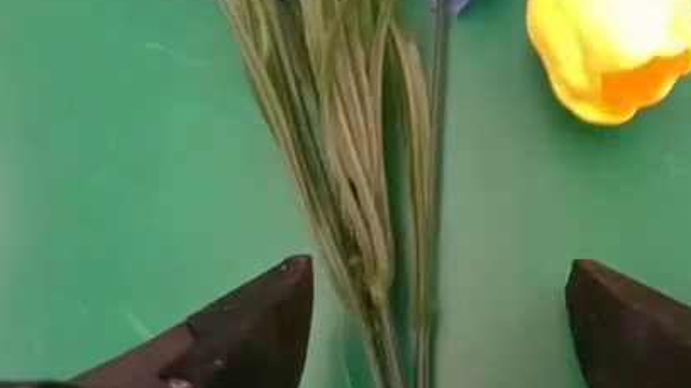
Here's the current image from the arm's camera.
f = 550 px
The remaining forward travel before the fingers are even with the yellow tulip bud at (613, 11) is 2.1 cm.
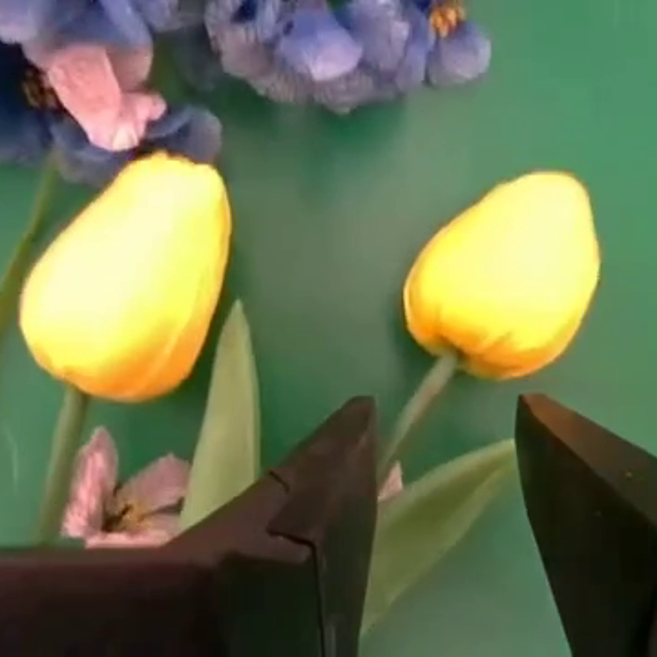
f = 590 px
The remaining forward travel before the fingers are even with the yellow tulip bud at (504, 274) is 2.0 cm.
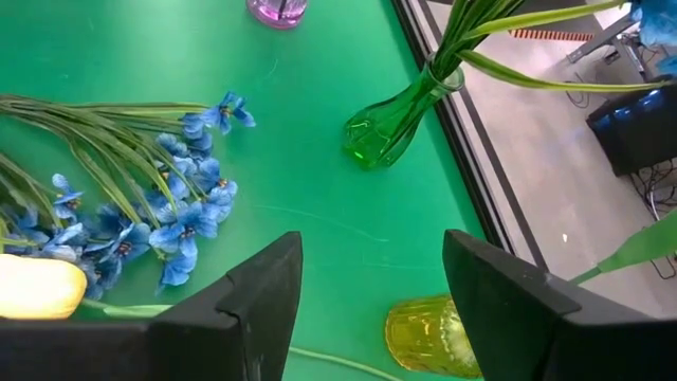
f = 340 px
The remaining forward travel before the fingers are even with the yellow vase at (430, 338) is 10.1 cm.
